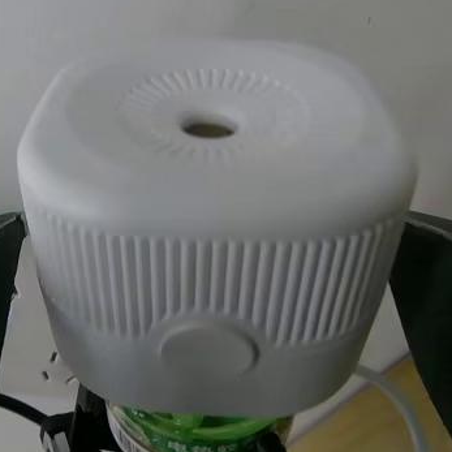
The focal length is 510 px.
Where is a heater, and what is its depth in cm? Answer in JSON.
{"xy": [215, 214], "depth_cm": 6.2}
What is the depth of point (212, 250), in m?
0.062
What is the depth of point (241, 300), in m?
0.065
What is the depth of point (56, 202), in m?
0.067
